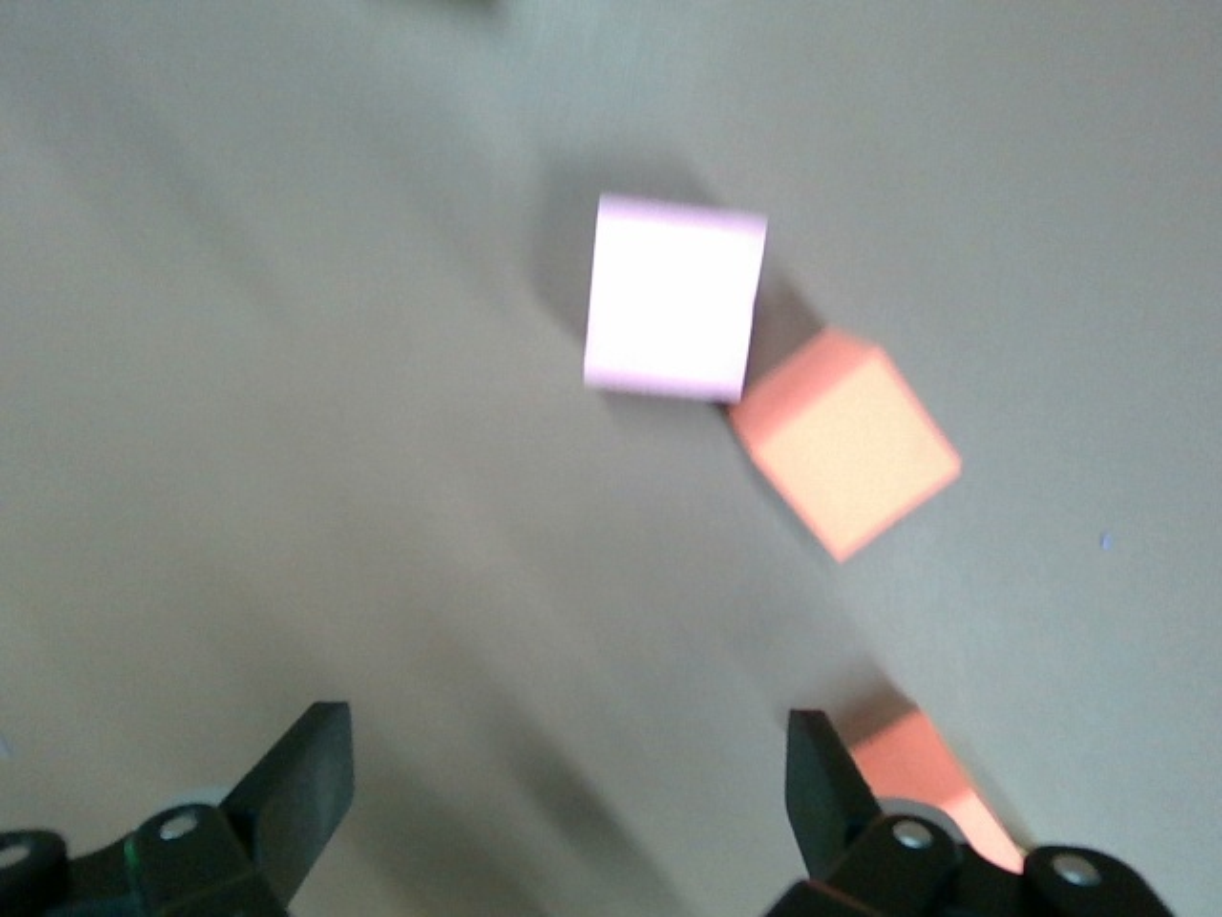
Scanning this image right to left, as in Arabic, would you reach the orange block located at (833,425) after or before the centre? Before
With y pointing up, when moving the mouse from the orange block located at (833,425) to the pink block located at (676,266), is the vertical offset negative or positive? Positive
